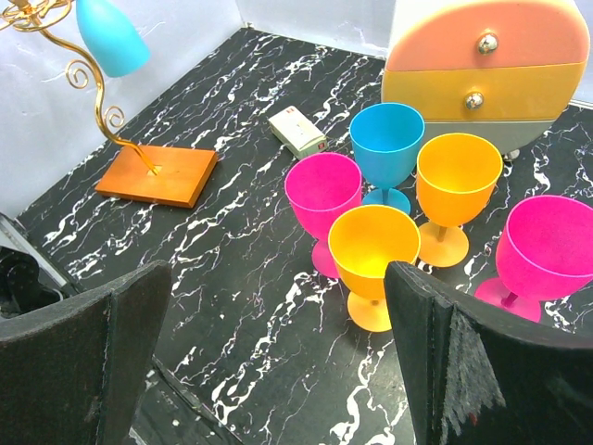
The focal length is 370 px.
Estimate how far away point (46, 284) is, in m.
0.599
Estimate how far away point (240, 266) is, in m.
0.549
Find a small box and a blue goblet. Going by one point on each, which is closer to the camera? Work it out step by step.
Small box: pixel (291, 127), depth ≈ 64.4 cm
Blue goblet: pixel (385, 130), depth ≈ 46.0 cm
Depths: 46.0 < 64.4
Closer to the camera: blue goblet
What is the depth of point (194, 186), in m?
0.632
